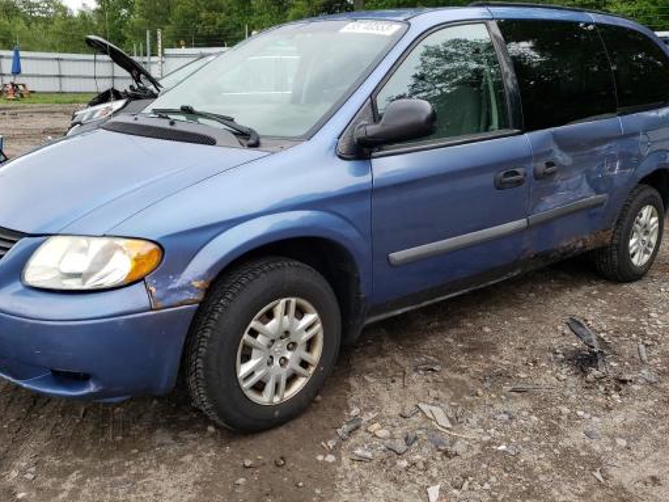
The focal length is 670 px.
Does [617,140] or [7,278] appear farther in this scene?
[617,140]

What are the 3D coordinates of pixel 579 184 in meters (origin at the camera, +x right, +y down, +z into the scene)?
(1.47, -0.40, 4.03)

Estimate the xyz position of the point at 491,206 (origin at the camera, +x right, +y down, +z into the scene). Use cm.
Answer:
(82, -23, 350)

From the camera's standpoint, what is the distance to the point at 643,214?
468 cm

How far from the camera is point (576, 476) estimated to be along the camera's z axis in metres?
2.66

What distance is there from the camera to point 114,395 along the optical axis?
2.50 meters

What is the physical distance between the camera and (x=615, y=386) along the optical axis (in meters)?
3.37

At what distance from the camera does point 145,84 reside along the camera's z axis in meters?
8.85

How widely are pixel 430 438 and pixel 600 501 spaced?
69cm

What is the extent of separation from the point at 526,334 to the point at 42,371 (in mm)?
2650

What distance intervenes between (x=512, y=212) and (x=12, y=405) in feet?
8.72

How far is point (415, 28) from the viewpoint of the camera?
331 cm

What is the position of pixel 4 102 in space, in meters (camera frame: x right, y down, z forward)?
(-13.26, -5.94, 26.45)

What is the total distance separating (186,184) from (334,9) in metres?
23.8

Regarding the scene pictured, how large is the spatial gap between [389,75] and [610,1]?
16.0 m

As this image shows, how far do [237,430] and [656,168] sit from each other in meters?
3.44

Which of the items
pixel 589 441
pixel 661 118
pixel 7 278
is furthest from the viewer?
pixel 661 118

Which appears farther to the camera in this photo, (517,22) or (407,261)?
(517,22)

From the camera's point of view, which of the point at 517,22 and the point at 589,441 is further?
the point at 517,22

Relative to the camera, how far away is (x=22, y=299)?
2389 millimetres

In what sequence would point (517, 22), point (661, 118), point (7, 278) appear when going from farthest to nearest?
1. point (661, 118)
2. point (517, 22)
3. point (7, 278)

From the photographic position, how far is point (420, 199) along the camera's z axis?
3159 mm

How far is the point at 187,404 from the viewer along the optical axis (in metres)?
3.11
